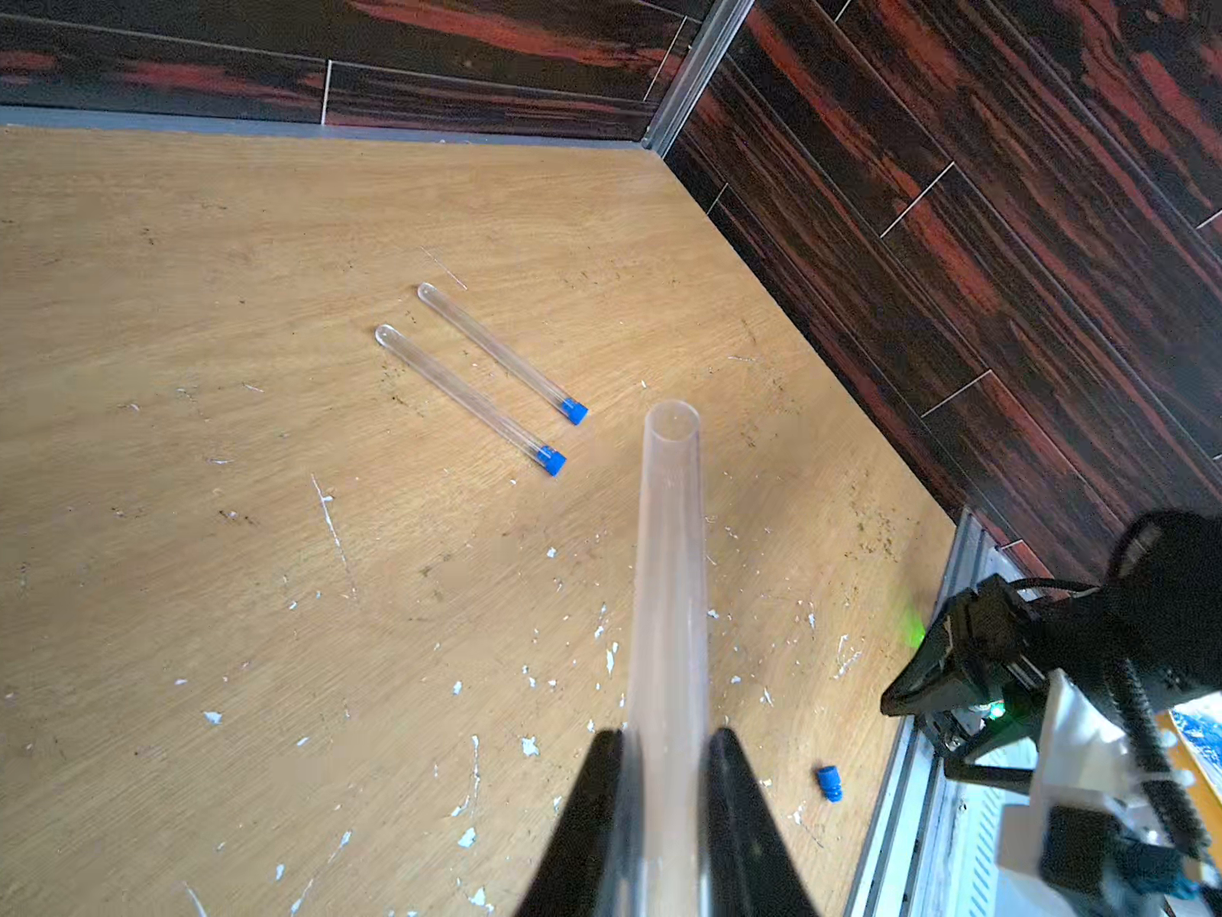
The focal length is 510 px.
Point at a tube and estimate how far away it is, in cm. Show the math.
Location: (386, 335)
Edge pixels: (376, 328), (561, 468)
Span in the image = √((561 − 376)² + (468 − 328)²) = 232 px
Actual span ≈ 16.6 cm
Depth = focal length × actual span / span in the image = 510 × 16.6 / 232 = 36.5 cm
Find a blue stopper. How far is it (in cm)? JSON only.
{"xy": [829, 778], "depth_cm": 40.5}
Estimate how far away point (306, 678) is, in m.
0.259
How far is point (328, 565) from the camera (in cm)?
28.8
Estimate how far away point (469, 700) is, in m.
0.295
